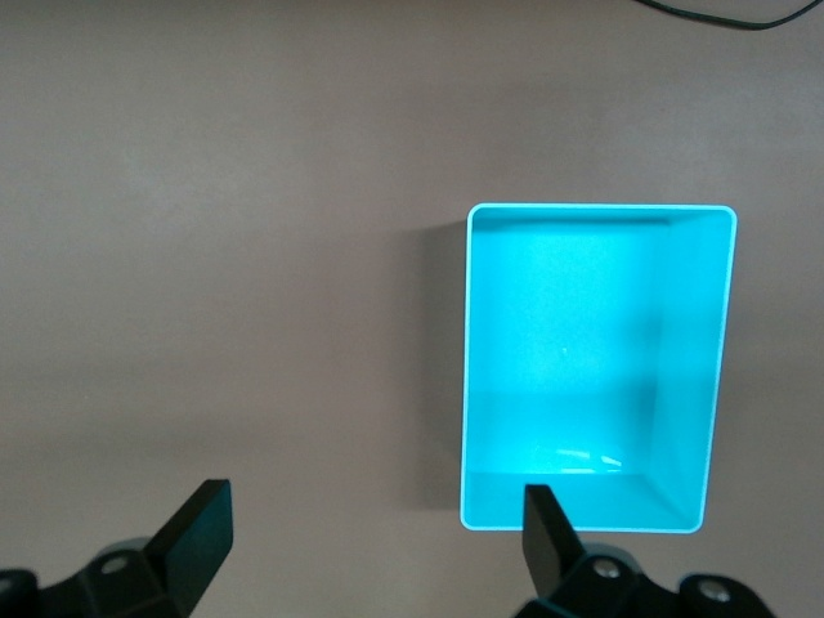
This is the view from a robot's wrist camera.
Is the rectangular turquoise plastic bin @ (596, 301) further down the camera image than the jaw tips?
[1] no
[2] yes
1
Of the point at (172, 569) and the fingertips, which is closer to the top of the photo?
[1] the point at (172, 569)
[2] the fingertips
2
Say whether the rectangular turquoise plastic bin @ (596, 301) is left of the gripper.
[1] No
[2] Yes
1
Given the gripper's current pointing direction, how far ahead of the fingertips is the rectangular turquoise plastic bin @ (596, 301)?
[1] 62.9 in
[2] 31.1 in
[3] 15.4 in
3
